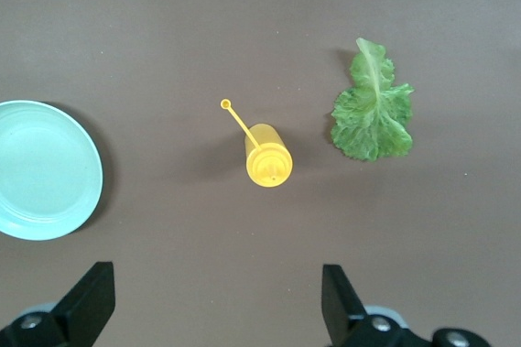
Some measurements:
If the yellow squeeze bottle at column 270, row 164 is dragged toward the green lettuce leaf, which side of the yellow squeeze bottle at column 270, row 164 leads, left or right?
Answer:
right
If you faced the camera, which of your ears, left or right, would be nearer to the mint-green plate at column 29, row 167?
Answer:
right
Suppose the yellow squeeze bottle at column 270, row 164 stays put and the green lettuce leaf is blown away from it. Would the green lettuce leaf drift to the right in the photo?
Answer:
yes
If the mint-green plate at column 29, row 167 were nudged away from the picture's centre line, which way would it travel, left or right?
Answer:
left
